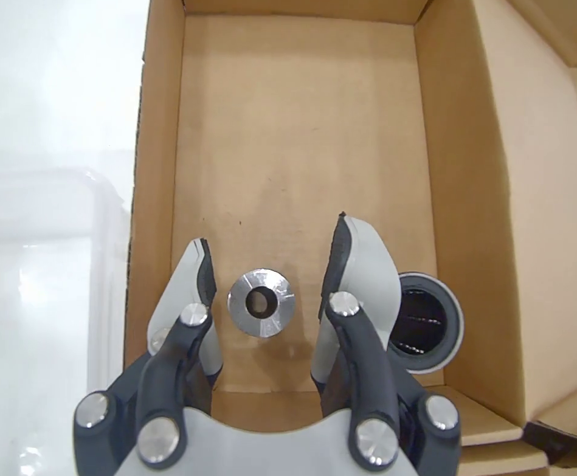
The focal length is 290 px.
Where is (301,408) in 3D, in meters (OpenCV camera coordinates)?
(0.008, 0.109, 0.182)

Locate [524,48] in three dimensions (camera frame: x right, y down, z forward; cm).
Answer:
(18.6, -14.9, 21.9)

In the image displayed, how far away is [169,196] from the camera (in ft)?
0.668

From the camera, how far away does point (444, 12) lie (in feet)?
0.699

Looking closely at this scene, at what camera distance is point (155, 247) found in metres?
0.177

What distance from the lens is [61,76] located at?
0.227m

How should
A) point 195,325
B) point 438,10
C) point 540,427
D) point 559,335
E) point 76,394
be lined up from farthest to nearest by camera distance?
point 438,10
point 76,394
point 559,335
point 540,427
point 195,325

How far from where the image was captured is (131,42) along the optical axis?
23.6 cm

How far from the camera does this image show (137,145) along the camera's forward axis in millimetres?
155

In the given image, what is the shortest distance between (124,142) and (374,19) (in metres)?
0.235

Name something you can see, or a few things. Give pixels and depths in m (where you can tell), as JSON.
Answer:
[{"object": "open brown cardboard box", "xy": [298, 112], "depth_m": 0.233}, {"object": "silver metal ring", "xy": [261, 303]}, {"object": "black round filter", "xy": [427, 330], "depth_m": 0.152}]

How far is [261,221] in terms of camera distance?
0.218 metres

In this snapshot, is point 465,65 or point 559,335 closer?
point 559,335

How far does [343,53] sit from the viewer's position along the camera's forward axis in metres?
0.244

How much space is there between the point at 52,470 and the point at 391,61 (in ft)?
1.343

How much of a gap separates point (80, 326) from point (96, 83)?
0.632 ft

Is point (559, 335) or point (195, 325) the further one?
point (559, 335)

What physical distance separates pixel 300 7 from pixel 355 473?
0.298 m
